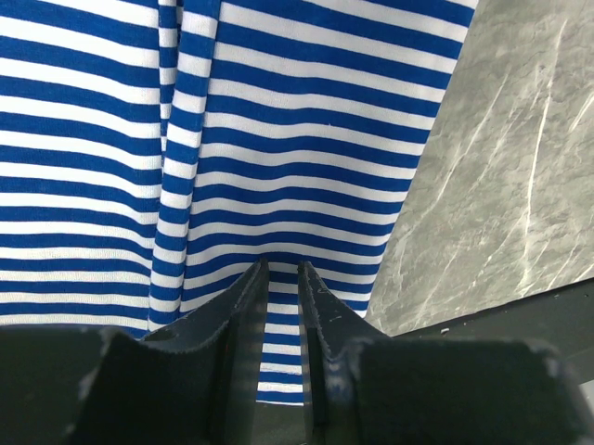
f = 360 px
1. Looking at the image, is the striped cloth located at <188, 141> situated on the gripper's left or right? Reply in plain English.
The striped cloth located at <188, 141> is positioned to the gripper's left.
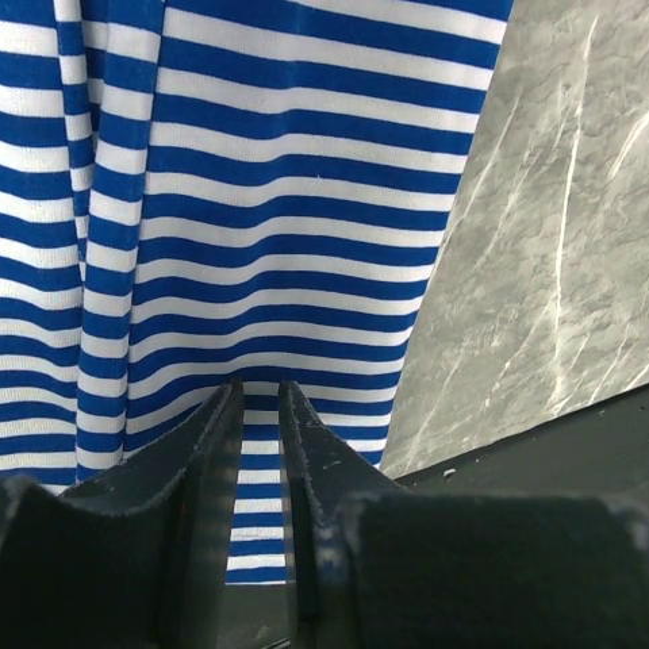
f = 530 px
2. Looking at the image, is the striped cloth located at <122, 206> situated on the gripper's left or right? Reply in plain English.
The striped cloth located at <122, 206> is positioned to the gripper's left.
